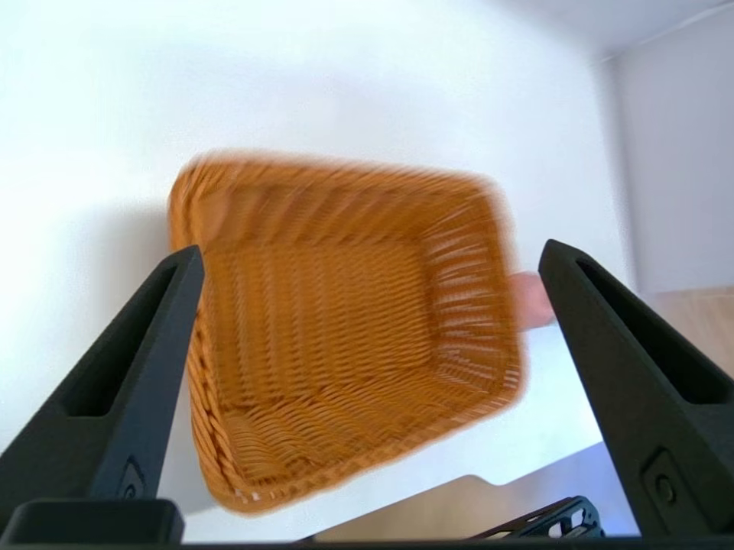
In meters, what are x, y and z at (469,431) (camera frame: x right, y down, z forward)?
(0.106, 0.165, 0.518)

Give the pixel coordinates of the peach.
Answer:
(531, 300)

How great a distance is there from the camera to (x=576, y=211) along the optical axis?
0.755 metres

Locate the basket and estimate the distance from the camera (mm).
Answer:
[342,321], 420 mm

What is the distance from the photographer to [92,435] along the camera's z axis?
0.069m

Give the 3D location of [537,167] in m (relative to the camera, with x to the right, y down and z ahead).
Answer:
(0.237, -0.150, 0.702)

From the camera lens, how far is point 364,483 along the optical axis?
42.0 centimetres

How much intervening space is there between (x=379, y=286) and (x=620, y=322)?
0.357 meters

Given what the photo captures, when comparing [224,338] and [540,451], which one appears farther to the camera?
[540,451]

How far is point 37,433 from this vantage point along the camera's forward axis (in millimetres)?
68

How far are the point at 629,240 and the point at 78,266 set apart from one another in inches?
33.15

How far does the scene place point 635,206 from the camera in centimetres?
86.7

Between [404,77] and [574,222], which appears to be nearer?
[404,77]

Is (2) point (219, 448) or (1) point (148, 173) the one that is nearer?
(2) point (219, 448)

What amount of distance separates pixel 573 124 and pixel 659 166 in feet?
0.571

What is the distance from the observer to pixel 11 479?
0.203 ft

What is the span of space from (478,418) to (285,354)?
0.162m

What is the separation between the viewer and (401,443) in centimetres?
33.9

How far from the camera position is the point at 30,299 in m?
0.284
